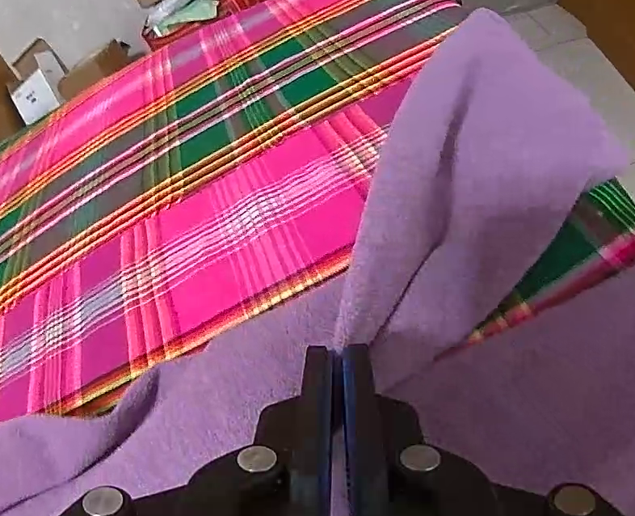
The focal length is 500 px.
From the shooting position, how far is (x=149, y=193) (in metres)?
0.311

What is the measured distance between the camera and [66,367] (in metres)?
0.239

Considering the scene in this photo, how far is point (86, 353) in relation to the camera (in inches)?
9.42

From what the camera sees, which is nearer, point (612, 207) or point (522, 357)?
point (522, 357)

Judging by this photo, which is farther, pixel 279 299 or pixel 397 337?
pixel 279 299

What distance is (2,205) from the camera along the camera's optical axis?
41.8 cm

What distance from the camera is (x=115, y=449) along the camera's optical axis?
0.589ft

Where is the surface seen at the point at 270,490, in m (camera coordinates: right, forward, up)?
(-0.008, 0.078, -0.039)

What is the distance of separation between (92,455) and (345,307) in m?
0.121

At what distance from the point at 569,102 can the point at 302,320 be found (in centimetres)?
15.3

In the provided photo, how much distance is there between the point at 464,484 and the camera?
0.236 feet

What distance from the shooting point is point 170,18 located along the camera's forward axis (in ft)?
3.333

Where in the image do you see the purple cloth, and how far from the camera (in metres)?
(473,162), 0.182 metres

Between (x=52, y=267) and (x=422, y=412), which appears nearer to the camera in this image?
(x=422, y=412)

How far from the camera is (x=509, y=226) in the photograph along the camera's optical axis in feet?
0.568

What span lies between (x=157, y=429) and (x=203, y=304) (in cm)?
7.1

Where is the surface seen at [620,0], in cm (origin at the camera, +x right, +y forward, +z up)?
(80.1, 100.1, 67.3)

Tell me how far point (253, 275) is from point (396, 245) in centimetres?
8.7
